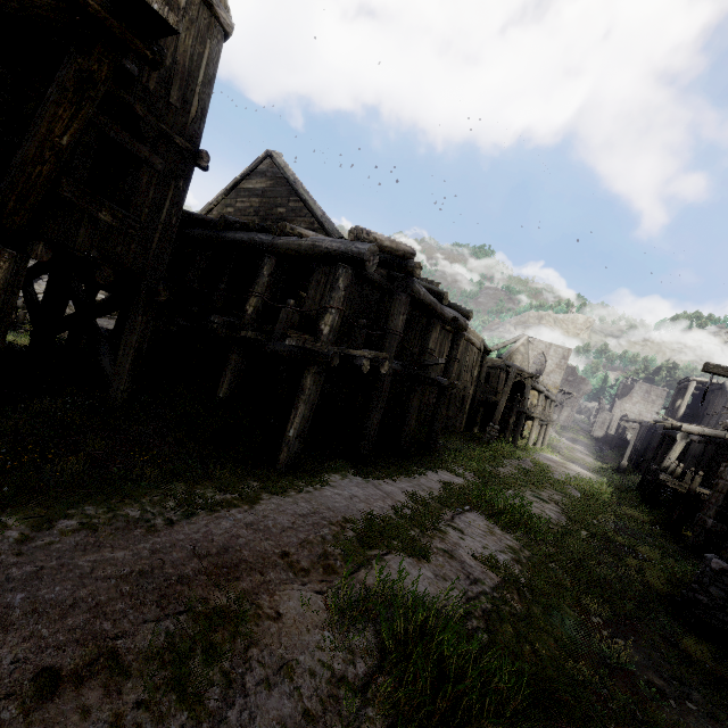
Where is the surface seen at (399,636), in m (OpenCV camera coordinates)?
(0.33, 2.51, 3.36)

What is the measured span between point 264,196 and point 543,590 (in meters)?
13.6

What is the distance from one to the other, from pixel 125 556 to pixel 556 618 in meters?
5.53

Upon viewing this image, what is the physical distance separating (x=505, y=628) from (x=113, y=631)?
413 cm

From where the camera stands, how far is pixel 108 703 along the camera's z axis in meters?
2.40

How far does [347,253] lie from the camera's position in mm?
7508

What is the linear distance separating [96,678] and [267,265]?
779 cm

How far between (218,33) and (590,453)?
49.2 meters

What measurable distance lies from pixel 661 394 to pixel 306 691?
74.0 meters

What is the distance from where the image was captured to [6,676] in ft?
7.76

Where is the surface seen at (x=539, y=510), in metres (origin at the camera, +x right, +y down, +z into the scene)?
(4.79, 3.98, 9.92)

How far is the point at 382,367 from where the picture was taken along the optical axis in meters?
8.74

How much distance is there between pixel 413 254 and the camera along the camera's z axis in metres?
9.62

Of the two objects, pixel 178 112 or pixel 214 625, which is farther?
pixel 178 112

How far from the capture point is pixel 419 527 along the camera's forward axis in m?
6.24

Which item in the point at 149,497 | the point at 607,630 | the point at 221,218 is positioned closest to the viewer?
the point at 149,497

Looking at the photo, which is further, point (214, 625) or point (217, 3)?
point (217, 3)

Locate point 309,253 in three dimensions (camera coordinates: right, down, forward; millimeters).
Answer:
(-1197, -2457, 8062)

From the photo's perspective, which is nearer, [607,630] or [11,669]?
[11,669]

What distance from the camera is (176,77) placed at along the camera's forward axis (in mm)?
6652

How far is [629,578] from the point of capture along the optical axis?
24.9 ft

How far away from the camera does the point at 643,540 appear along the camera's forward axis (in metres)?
11.3

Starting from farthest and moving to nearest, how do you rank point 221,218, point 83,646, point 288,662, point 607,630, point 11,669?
point 221,218 → point 607,630 → point 288,662 → point 83,646 → point 11,669
